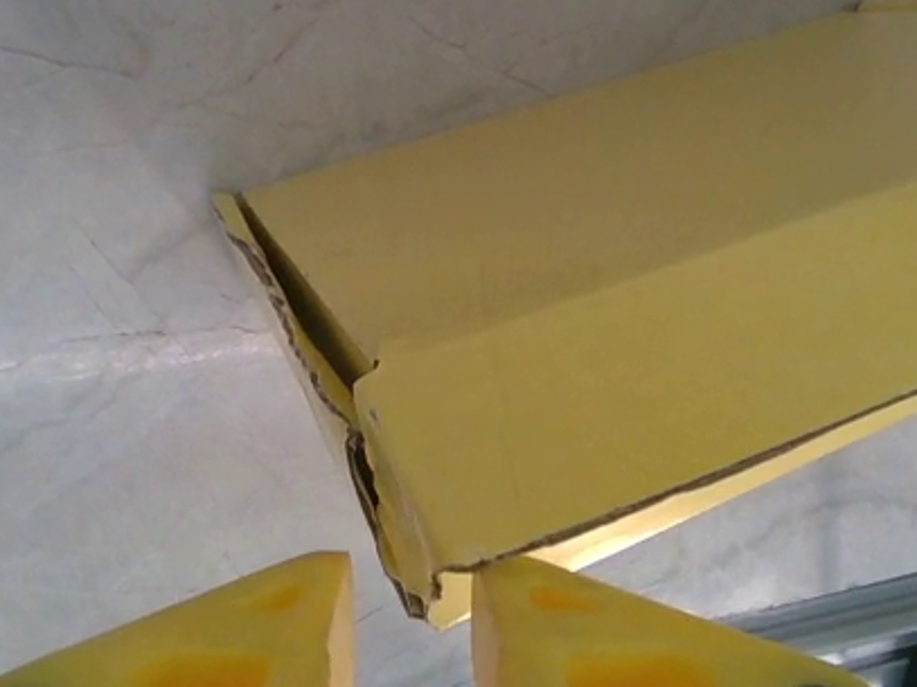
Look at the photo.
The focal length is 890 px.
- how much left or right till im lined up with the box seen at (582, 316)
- right: 0.022 metres
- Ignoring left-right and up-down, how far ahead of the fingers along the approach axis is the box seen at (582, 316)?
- about 0.034 metres
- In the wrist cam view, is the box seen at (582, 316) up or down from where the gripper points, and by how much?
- up: 0.015 metres
